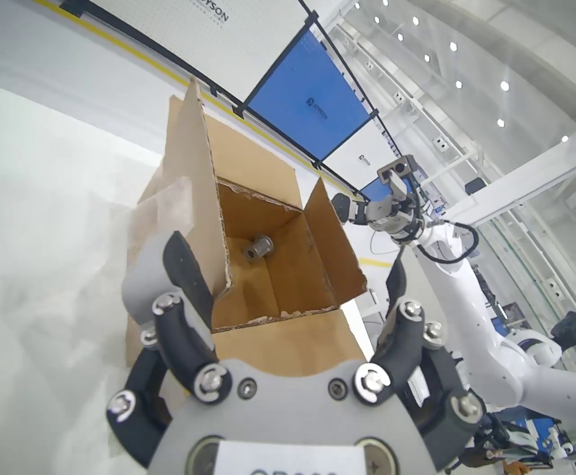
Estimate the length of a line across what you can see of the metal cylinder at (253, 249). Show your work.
Real span ≈ 7.1 cm
Endpoints: (244, 255), (270, 240)
Apparent span = sqrt((270 - 244)^2 + (255 - 240)^2) = 30 px
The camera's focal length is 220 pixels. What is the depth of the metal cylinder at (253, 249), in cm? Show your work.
Distance = focal length * real span / apparent span = 220 * 7.1 / 30 = 52.1 cm
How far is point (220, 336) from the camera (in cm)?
21.6
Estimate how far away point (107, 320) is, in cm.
27.9
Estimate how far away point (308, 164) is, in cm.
316.9
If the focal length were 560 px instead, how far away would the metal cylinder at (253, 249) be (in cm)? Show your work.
Distance = focal length * real span / apparent span = 560 * 7.1 / 30 = 132.5 cm
